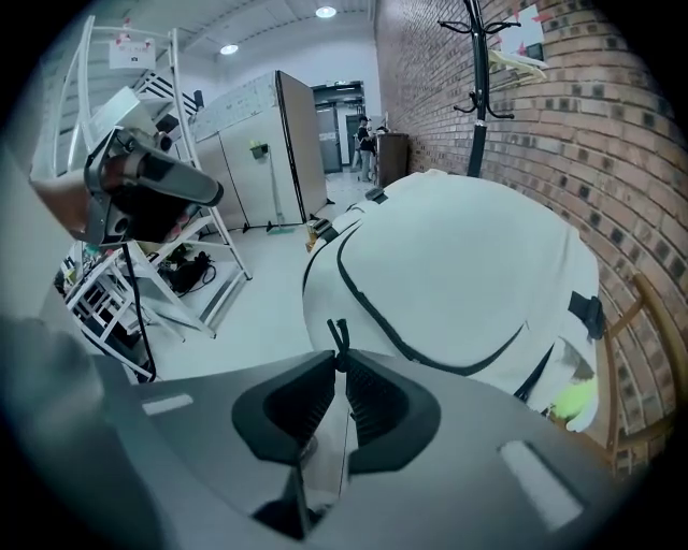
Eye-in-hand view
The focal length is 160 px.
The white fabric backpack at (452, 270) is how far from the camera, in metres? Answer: 0.14
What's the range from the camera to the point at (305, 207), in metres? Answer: 1.99
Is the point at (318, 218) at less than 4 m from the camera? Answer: yes
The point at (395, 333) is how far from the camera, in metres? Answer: 0.14
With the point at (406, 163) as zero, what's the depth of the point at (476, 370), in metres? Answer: -1.98
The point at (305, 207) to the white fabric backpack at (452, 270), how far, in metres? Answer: 2.11
